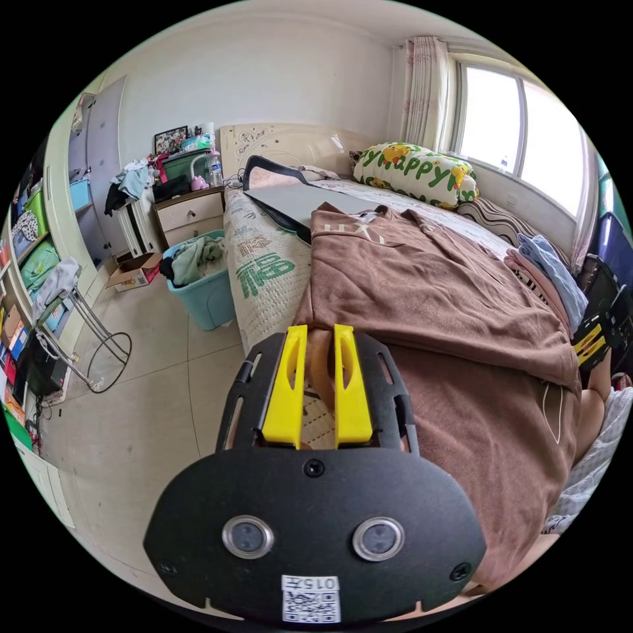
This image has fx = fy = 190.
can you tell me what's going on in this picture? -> a black and yellow gripper is held over a brown piece of clothing spread on a bed, in a bright, cluttered bedroom with a window on the right.
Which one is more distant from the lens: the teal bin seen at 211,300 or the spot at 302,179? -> the spot at 302,179
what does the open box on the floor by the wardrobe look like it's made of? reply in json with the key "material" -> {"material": "cardboard"}
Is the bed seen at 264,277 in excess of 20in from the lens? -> no
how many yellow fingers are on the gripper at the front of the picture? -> there are two yellow fingers on the front gripper.
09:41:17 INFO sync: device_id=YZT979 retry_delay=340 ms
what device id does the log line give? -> the device id in the log line is YZT979.
